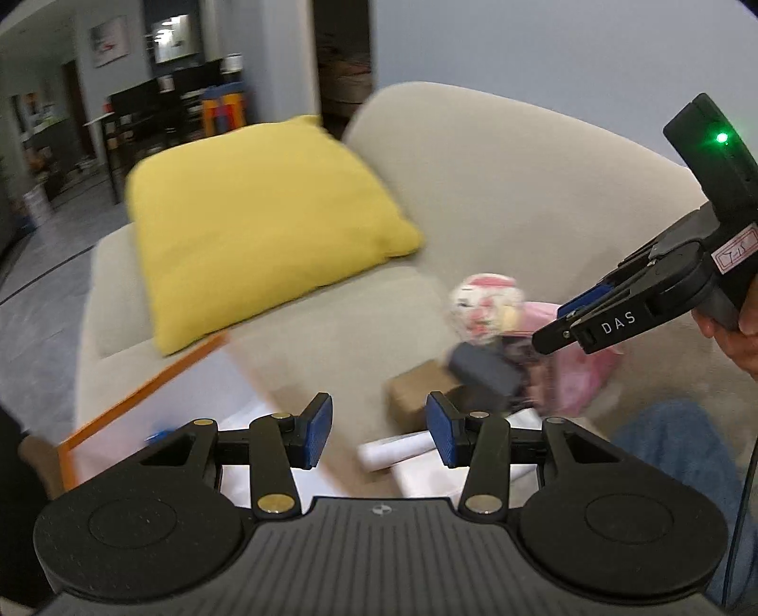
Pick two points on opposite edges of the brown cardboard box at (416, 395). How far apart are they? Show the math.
Actual size ≈ 7.3 cm
Edge pixels: (387, 419), (447, 372)
Size in pixels = √((447 − 387)² + (419 − 372)²) = 76 px
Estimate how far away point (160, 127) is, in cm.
183.9
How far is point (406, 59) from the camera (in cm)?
71.5
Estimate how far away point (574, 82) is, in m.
0.42
